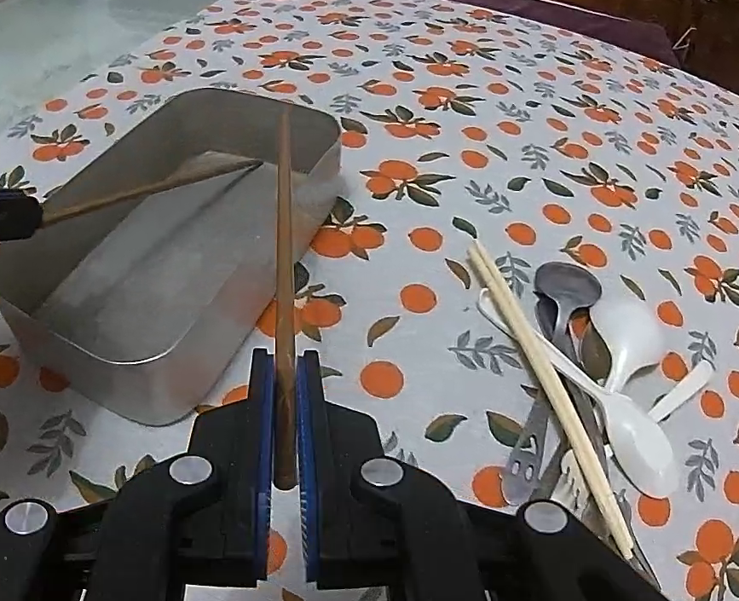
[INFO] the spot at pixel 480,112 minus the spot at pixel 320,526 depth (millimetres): 368
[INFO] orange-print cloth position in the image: 543,140
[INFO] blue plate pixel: No blue plate in this image.
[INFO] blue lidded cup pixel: Not in frame.
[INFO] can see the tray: 1.
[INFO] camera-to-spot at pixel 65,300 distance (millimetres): 263
